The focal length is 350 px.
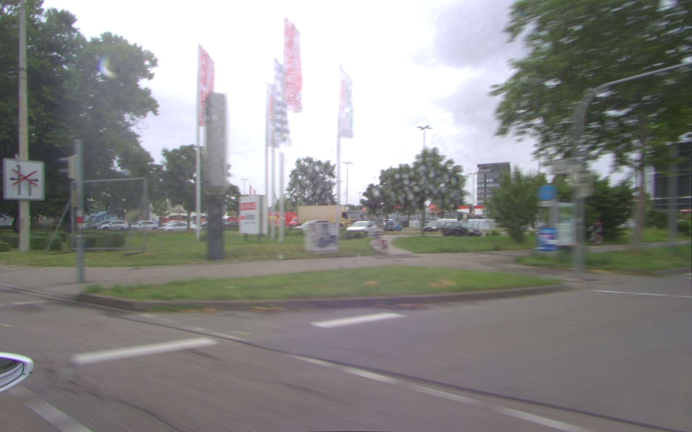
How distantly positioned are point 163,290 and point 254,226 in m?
12.5

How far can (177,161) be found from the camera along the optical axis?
32.1 metres

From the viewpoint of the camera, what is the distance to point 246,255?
13.8 meters

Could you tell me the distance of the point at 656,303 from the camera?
6.97m

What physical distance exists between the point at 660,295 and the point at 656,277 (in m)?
3.65

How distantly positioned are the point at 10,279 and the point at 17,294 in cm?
232

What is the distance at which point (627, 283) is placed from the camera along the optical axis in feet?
31.3

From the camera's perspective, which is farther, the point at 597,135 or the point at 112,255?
the point at 597,135

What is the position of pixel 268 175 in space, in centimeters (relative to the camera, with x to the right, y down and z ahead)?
(-601, -345, 2715)

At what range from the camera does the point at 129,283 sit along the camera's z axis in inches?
300

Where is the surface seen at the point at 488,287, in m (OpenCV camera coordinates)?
(3.08, 1.35, 7.66)

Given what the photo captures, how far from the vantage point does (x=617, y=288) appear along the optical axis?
8.89m

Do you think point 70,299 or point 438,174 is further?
point 438,174

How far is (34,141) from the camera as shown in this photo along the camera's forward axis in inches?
1227

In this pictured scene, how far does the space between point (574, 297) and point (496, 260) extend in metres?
6.78

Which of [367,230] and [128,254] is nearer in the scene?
[128,254]

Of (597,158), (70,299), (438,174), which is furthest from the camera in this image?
(438,174)

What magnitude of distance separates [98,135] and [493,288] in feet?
118

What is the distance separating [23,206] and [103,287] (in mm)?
34742

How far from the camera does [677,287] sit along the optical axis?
894 cm

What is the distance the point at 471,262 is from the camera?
1312 centimetres

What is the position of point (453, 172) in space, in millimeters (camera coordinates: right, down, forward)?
(8701, -3910, 28862)

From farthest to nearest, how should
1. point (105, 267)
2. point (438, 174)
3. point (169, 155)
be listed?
point (169, 155) > point (438, 174) > point (105, 267)
